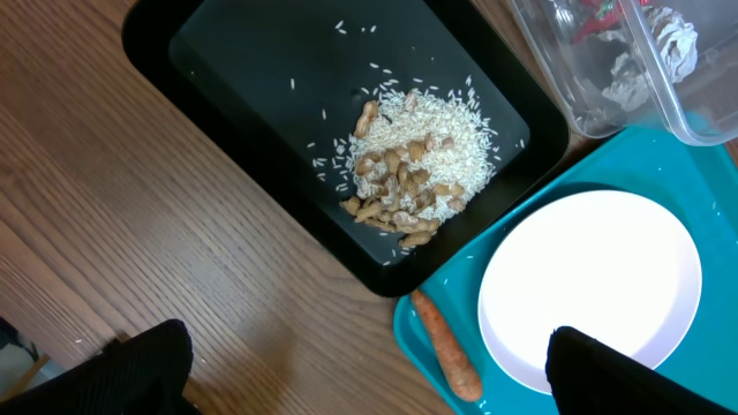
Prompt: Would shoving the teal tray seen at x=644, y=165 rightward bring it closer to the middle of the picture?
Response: no

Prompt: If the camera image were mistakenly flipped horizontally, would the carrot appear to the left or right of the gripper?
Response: left

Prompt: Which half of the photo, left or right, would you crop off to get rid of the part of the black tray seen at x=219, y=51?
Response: left

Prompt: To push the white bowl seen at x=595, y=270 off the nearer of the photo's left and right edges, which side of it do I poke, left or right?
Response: left

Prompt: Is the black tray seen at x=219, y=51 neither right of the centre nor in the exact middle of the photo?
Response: yes

